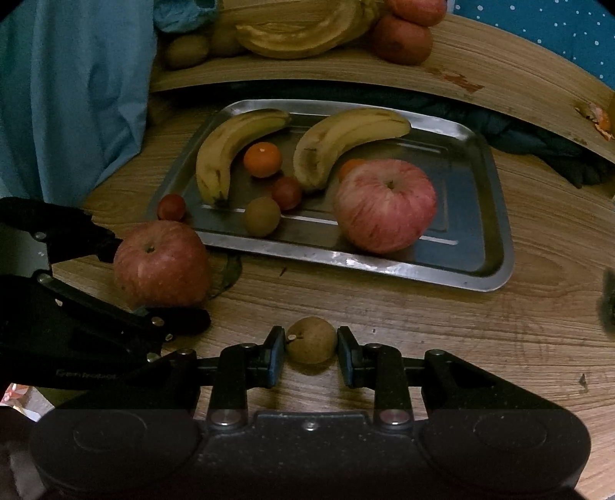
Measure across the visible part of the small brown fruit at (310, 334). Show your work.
Actual span ~ 2.5 cm
Edge pixels: (310, 316), (312, 365)
Span in the image = sqrt((312 - 310)**2 + (365 - 316)**2) = 49 px
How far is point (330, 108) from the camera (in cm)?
27.7
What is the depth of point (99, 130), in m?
0.25
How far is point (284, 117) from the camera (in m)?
0.26
